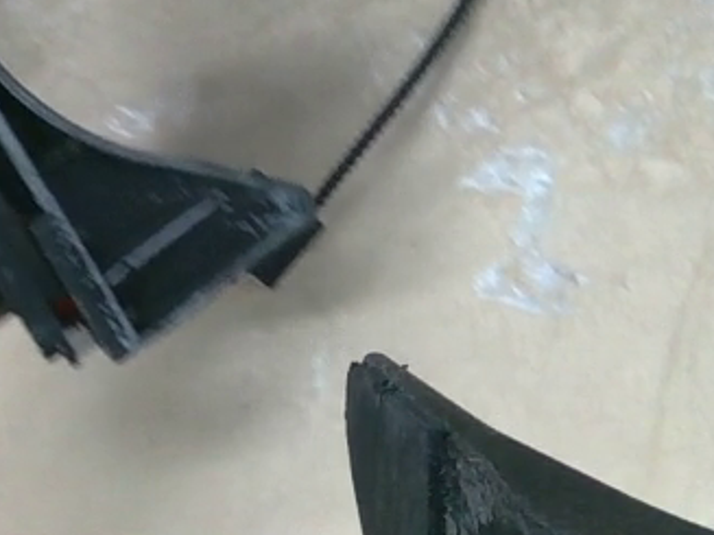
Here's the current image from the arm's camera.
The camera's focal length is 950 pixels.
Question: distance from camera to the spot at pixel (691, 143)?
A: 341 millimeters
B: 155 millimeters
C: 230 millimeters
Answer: A

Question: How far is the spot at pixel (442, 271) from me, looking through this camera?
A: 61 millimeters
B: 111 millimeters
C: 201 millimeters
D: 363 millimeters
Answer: D

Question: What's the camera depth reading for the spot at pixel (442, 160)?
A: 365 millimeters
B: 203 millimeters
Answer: A

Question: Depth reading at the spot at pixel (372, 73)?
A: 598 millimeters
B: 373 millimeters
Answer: B

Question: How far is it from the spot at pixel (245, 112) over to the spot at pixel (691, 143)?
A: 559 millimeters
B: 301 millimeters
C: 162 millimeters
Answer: C

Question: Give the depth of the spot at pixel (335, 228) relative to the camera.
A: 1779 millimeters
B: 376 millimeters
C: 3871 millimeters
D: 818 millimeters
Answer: B

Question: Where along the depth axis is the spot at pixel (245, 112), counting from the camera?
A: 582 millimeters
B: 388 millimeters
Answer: B

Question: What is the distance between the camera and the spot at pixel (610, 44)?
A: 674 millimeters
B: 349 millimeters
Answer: B

